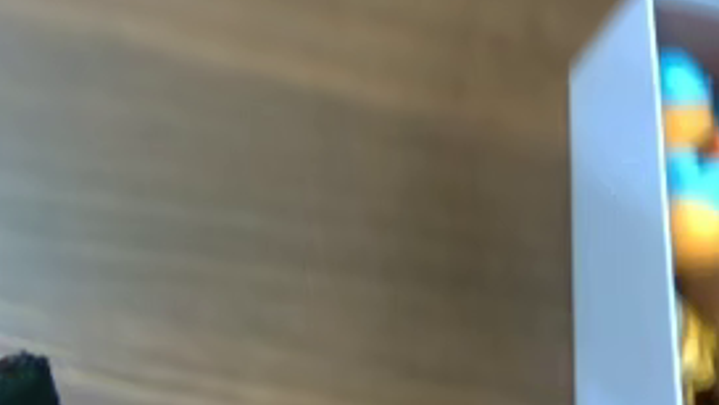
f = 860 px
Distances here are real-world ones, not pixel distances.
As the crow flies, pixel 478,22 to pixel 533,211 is 4.1 inches.
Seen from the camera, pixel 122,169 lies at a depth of 14.8 inches.
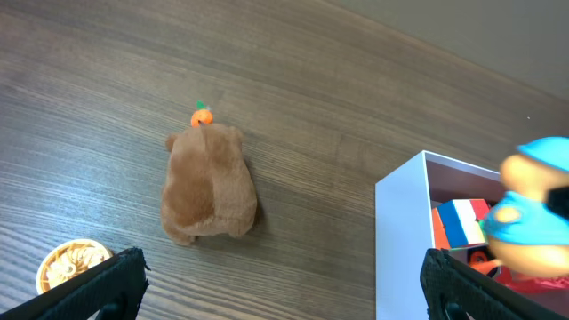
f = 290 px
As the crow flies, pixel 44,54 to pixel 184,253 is 11.1 inches.
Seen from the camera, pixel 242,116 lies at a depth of 14.1 inches.
